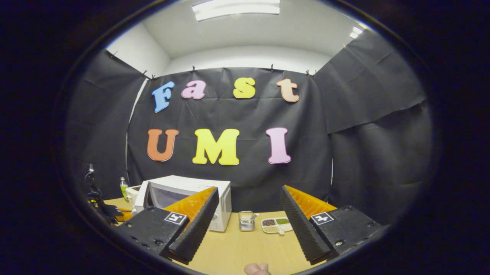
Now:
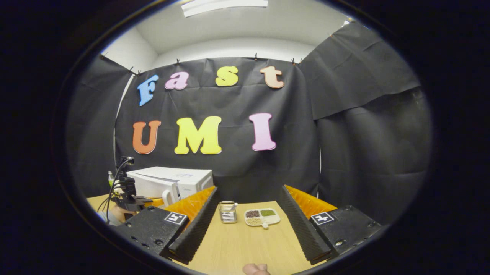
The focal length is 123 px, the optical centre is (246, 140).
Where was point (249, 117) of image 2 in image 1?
[266, 131]
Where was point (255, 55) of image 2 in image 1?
[271, 66]
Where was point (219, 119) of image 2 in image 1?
[237, 132]
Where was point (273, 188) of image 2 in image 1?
hidden
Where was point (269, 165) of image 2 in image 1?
[284, 177]
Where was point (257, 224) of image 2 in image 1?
[274, 231]
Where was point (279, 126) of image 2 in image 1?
[294, 140]
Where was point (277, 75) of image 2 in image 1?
[293, 89]
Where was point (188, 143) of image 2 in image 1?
[206, 154]
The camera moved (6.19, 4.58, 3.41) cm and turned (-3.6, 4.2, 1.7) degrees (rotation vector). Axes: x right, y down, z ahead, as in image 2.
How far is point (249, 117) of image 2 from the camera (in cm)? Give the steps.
Same point in image 1: (266, 131)
Lens distortion: small
With the camera's turn undone = (266, 131) rotated by (3.6, -4.2, -1.7) degrees = (257, 123)
Parallax in x = 257 - 249 = 8 px, too small to triangulate
Estimated depth: about 84.0 cm
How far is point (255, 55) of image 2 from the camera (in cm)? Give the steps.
Same point in image 1: (271, 66)
Lens distortion: too large to triangulate
Estimated depth: about 95.2 cm
